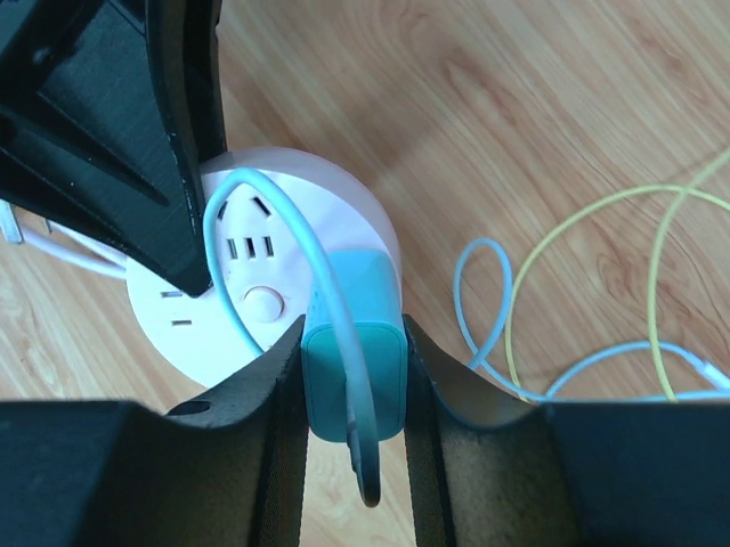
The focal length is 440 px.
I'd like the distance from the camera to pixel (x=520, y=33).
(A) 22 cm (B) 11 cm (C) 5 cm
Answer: A
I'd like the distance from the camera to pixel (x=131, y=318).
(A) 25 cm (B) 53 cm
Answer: A
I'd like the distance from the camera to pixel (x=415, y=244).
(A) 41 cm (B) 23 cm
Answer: B
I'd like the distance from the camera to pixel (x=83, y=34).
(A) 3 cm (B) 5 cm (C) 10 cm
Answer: C
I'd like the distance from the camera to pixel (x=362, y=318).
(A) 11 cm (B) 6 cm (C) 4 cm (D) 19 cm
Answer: A
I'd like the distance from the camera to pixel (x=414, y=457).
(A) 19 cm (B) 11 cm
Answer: B
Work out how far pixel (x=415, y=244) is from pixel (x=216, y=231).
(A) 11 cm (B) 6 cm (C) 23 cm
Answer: A
